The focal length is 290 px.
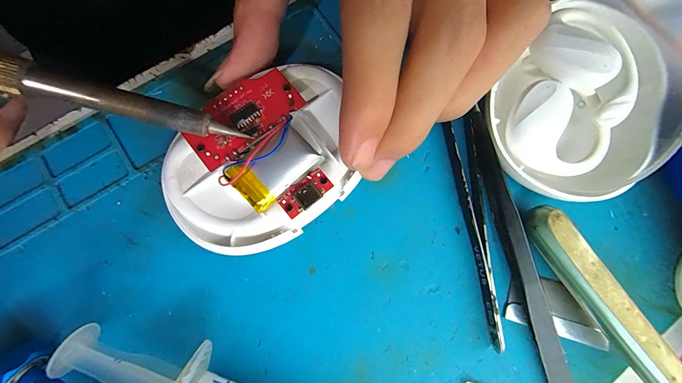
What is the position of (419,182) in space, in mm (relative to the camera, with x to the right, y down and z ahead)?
(32, -4, 121)

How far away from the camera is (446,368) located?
0.346 ft

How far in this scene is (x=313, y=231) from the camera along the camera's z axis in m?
0.115

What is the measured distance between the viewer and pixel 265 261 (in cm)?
11.3

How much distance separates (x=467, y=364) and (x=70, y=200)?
0.534 ft

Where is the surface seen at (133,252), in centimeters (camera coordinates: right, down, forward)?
(-7.9, 2.3, 11.1)

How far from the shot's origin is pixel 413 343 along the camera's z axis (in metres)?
0.107

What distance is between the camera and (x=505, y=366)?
107mm

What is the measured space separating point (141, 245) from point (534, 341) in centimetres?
15.0

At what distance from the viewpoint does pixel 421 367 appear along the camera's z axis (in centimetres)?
10.5

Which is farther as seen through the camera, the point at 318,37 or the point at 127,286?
the point at 318,37

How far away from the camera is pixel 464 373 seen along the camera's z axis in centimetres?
10.5

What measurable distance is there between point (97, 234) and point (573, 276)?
175mm

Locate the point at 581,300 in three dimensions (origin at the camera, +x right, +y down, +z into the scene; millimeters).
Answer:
(85, 38, 103)

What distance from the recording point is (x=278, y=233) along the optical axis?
107mm

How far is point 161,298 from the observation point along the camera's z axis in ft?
0.353

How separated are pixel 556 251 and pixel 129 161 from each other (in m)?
0.166

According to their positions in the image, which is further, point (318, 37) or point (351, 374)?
point (318, 37)

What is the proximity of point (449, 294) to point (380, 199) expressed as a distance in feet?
0.146
